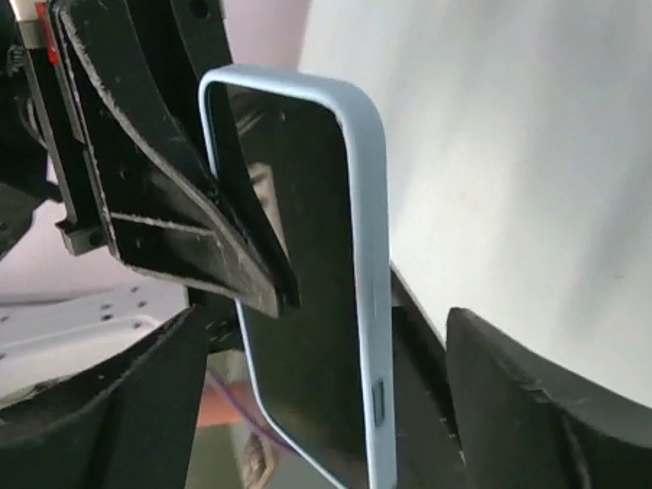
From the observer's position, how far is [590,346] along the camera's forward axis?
10.90 inches

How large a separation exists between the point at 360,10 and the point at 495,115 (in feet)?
0.735

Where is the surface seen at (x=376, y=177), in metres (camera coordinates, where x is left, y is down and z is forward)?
(-0.013, -0.017, 0.145)

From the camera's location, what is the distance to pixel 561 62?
291 millimetres

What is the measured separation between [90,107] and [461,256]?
0.834 ft

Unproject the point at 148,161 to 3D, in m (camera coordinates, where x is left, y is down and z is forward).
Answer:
(0.067, -0.031, 0.215)

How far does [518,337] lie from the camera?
1.069 ft

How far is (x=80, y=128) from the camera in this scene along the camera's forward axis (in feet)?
0.689

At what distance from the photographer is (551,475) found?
0.253ft

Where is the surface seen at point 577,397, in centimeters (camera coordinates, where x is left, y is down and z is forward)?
(-3.9, 2.3, 8.6)

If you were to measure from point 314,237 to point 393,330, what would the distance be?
0.991 ft

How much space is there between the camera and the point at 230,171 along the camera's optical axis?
19.3cm

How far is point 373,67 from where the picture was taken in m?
0.490

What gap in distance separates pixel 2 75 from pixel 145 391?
0.221m

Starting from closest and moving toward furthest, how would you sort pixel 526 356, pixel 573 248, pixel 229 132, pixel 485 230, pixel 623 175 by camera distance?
pixel 526 356 → pixel 229 132 → pixel 623 175 → pixel 573 248 → pixel 485 230

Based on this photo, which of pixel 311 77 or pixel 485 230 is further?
pixel 485 230

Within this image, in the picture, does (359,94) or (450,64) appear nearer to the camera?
(359,94)

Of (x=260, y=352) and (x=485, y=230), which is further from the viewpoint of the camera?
(x=485, y=230)

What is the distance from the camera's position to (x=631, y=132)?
0.830 ft

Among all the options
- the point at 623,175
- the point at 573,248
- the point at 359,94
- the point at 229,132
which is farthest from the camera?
the point at 573,248

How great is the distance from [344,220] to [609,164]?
0.175 meters

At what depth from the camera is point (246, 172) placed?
188 mm

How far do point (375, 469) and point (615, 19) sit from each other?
0.227 meters
